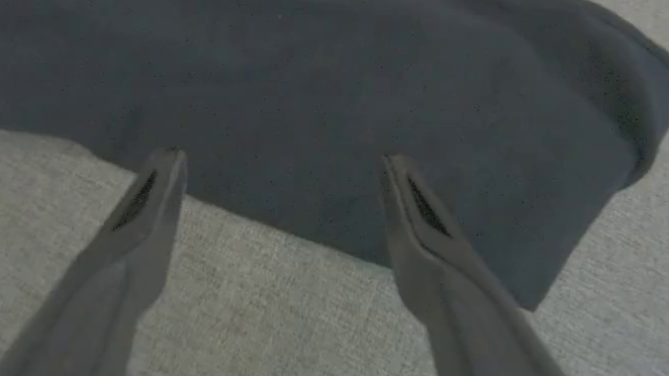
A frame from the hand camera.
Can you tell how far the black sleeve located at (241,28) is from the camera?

The depth is 0.153 m.

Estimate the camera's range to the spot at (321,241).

About 0.150 m from the camera.

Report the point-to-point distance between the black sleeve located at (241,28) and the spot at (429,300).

Just about 0.107 m.

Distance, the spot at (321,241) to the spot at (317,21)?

0.071 m or so.

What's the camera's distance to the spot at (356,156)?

Somewhere near 0.159 m.

